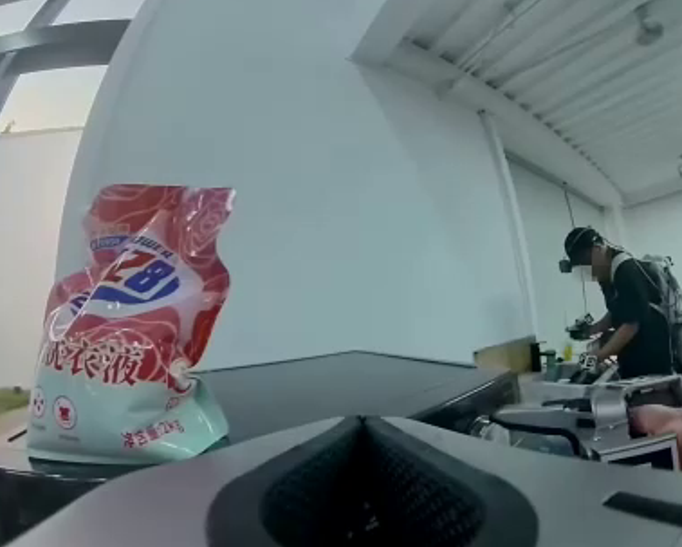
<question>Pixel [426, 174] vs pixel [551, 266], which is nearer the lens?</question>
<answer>pixel [426, 174]</answer>
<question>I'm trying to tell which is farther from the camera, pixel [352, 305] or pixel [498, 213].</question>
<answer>pixel [498, 213]</answer>
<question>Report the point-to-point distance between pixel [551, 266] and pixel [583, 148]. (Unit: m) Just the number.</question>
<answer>1.90</answer>
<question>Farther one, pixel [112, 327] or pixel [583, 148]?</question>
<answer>pixel [583, 148]</answer>
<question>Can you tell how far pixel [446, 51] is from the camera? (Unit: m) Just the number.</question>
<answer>1.62</answer>
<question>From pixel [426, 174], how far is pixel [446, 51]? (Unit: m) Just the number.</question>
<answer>1.11</answer>
